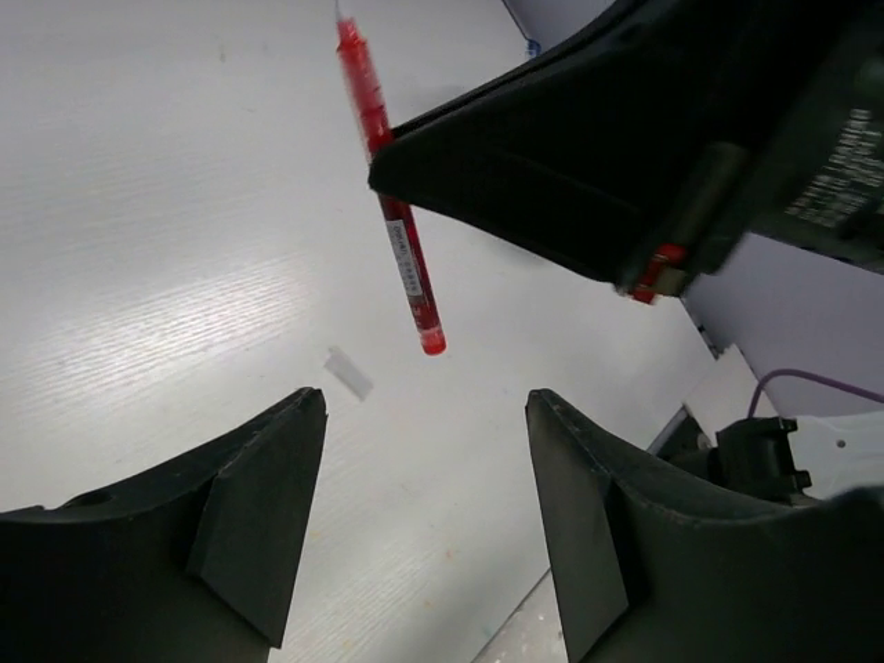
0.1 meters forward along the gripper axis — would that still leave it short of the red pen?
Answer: No.
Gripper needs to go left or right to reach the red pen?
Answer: Left.
